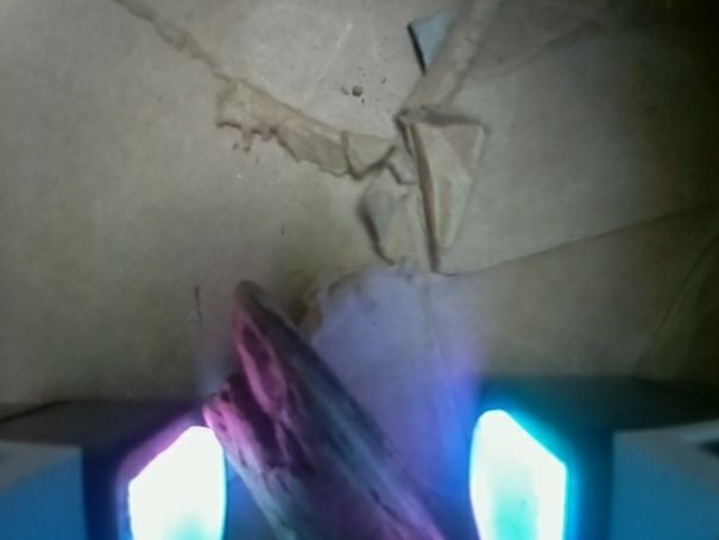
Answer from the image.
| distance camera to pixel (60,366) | 5.7 centimetres |
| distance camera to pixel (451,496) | 6.1 centimetres |
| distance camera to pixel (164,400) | 5.9 centimetres |
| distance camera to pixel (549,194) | 6.0 centimetres |
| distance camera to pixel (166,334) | 5.8 centimetres |
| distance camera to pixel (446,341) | 6.1 centimetres |
